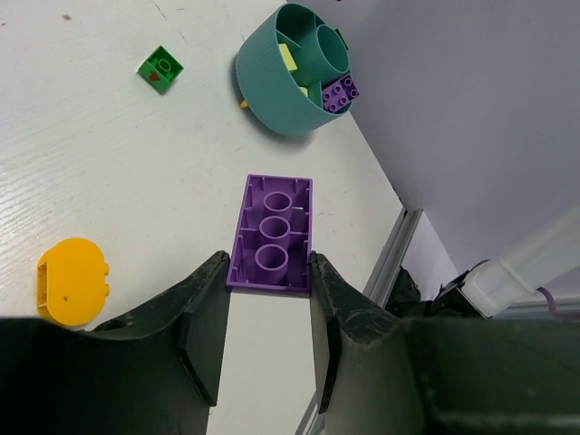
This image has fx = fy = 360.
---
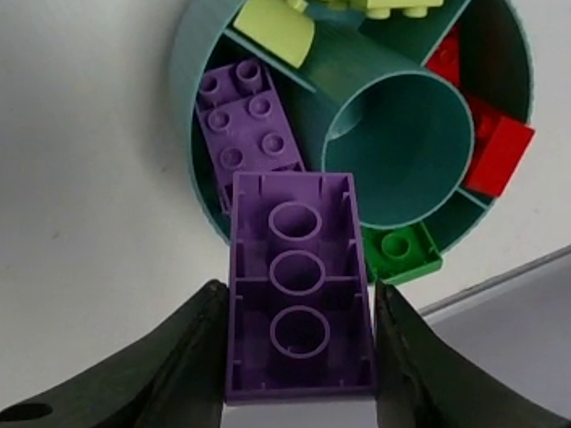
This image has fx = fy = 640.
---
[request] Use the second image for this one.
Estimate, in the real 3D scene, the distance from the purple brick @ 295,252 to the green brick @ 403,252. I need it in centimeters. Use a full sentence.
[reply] Taking depth into account, the purple brick @ 295,252 and the green brick @ 403,252 are 14.3 cm apart.
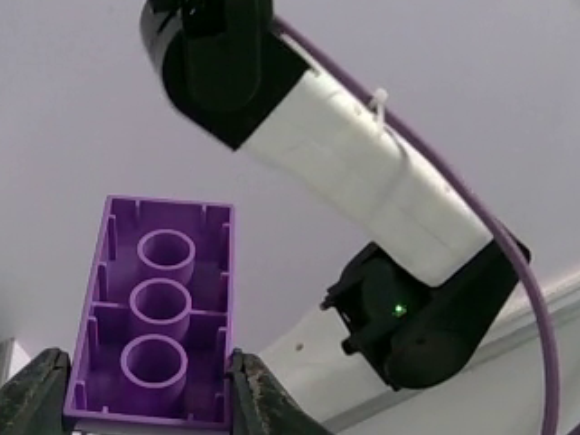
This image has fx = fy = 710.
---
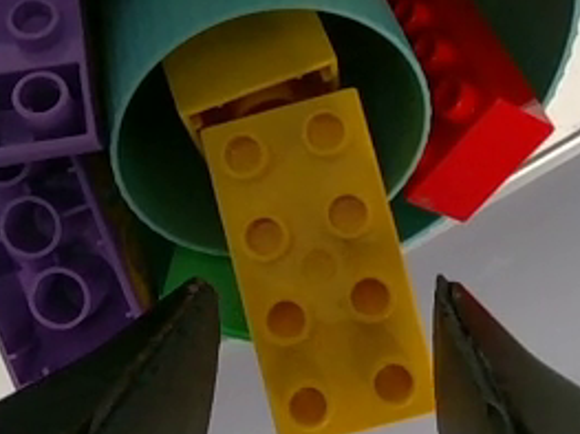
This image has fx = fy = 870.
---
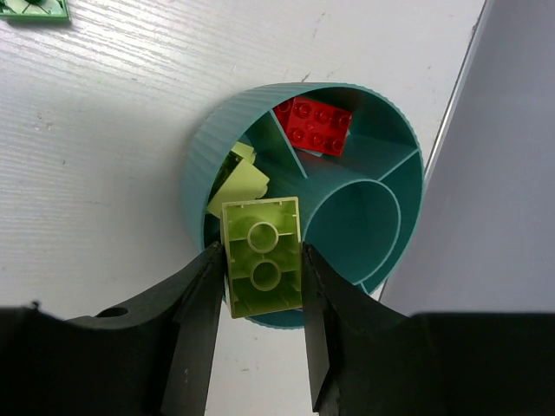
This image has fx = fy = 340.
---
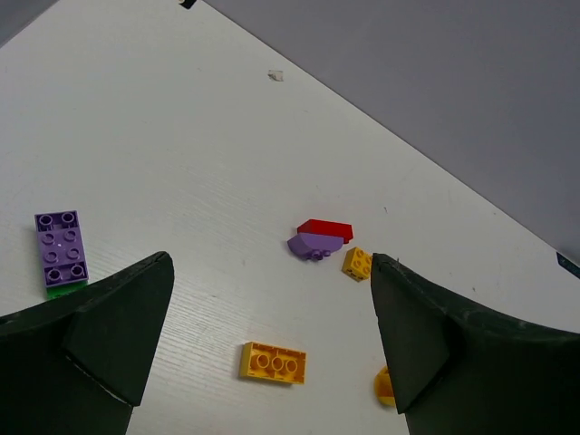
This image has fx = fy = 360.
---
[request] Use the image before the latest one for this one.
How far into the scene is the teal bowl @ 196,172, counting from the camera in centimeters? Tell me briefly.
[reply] The teal bowl @ 196,172 is at a depth of 17.9 cm.
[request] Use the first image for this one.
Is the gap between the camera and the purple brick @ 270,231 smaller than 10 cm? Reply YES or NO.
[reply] NO
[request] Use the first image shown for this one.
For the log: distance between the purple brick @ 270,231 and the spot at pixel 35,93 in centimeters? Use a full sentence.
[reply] The spot at pixel 35,93 lies at a distance from the purple brick @ 270,231 of about 26.8 cm.
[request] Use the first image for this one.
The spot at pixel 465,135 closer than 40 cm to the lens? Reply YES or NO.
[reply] NO
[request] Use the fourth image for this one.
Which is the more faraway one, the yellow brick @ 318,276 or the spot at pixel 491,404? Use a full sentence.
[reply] From the camera's viewpoint, the farther of the yellow brick @ 318,276 and the spot at pixel 491,404 is the yellow brick @ 318,276.
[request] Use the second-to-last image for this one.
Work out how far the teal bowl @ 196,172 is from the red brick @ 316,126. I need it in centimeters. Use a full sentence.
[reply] The straight-line distance between the teal bowl @ 196,172 and the red brick @ 316,126 is 9.2 cm.
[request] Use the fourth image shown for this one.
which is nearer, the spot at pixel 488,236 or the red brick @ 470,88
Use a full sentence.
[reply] Comparing the spot at pixel 488,236 with the red brick @ 470,88, the nearer to the camera is the red brick @ 470,88.
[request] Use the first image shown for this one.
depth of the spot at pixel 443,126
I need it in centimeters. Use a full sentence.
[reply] The z-distance from the camera to the spot at pixel 443,126 is 65.9 cm.
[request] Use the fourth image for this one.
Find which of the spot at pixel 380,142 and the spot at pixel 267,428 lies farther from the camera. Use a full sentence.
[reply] In terms of distance to the camera, between the spot at pixel 380,142 and the spot at pixel 267,428 the larger belongs to the spot at pixel 267,428.
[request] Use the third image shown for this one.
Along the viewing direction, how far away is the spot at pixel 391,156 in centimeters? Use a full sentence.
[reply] The z-distance from the camera to the spot at pixel 391,156 is 39.5 cm.
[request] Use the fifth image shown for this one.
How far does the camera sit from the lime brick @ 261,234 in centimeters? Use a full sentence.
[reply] The z-distance from the camera to the lime brick @ 261,234 is 14.4 cm.
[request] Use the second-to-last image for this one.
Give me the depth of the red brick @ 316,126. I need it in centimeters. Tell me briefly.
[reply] The red brick @ 316,126 is at a depth of 22.7 cm.
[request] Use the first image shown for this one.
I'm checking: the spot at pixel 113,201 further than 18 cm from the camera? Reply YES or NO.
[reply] YES
